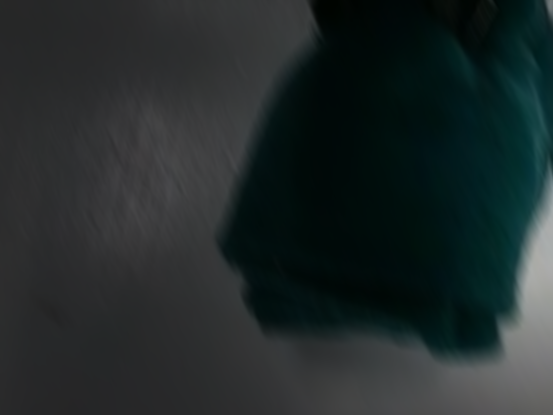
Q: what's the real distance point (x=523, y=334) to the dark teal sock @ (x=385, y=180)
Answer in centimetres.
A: 5.5 centimeters
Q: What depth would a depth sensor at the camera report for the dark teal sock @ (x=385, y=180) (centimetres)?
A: 11.6 centimeters
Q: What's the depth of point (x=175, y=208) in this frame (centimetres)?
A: 16.2 centimeters
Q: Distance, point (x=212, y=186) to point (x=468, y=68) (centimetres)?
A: 6.1 centimeters
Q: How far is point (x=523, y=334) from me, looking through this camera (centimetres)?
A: 15.1 centimeters
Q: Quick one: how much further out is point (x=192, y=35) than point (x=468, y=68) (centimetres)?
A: 4.6 centimeters
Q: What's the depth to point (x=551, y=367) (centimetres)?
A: 15.0 centimeters
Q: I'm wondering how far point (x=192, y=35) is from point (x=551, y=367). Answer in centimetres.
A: 9.8 centimeters
